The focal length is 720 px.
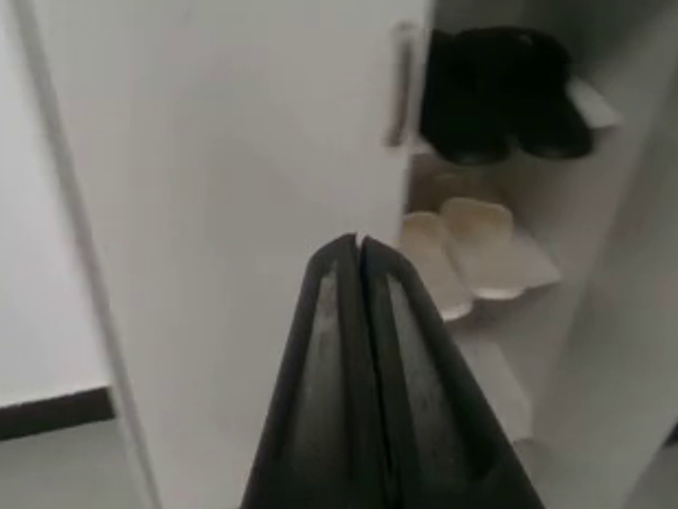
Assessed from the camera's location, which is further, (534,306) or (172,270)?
(534,306)

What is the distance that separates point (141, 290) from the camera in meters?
0.562

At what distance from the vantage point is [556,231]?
34.23 inches

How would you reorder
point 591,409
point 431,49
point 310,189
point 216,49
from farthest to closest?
point 591,409 → point 431,49 → point 310,189 → point 216,49

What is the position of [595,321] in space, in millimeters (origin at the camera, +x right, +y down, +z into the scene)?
(293, 78, 840)

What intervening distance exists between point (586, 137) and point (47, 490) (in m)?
0.858

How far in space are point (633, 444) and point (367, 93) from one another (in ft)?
1.865

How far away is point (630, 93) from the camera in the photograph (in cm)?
70.3

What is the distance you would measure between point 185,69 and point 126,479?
2.468ft

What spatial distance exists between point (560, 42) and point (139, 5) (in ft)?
1.725

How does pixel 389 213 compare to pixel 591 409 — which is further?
pixel 591 409

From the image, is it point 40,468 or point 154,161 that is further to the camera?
point 40,468

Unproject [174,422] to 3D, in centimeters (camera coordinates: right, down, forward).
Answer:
(-16.3, 16.4, 68.7)

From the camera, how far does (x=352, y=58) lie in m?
0.498

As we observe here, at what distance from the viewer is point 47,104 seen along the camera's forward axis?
0.437 meters

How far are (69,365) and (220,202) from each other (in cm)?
59.5

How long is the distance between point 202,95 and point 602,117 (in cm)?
42.6

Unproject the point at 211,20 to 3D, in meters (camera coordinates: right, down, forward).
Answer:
(-0.079, -0.143, 0.444)

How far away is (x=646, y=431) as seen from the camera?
0.821 meters

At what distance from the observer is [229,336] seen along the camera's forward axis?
2.083ft

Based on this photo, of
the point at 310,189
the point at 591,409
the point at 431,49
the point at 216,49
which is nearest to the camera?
the point at 216,49

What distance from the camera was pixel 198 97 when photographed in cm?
47.3

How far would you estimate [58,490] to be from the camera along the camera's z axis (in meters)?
1.007
